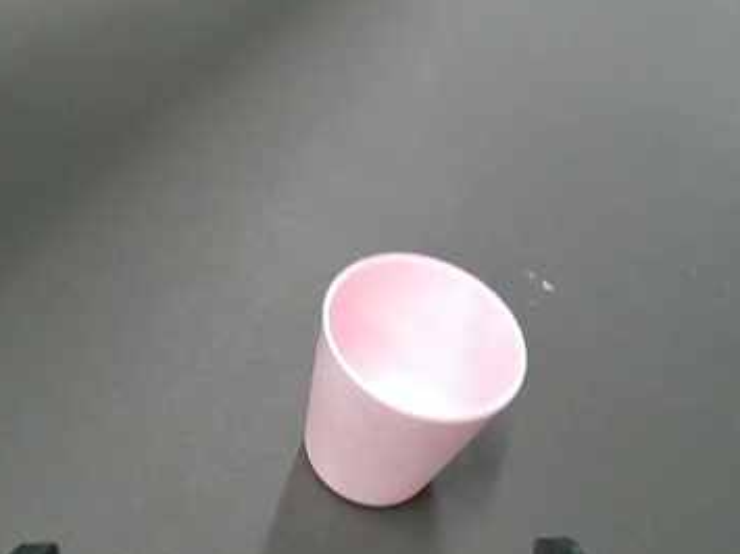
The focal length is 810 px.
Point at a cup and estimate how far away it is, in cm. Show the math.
Position in the image: (413, 380)
Endpoints: (396, 505), (437, 259)
Span in pixels = √((437 − 396)² + (505 − 259)²) = 249 px
Actual span ≈ 9.9 cm
Depth = focal length × actual span ÷ span in pixels = 810 × 9.9 ÷ 249 = 32.2 cm
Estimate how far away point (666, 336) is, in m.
0.447
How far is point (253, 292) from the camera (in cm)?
39.2
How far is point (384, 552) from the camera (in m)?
0.317
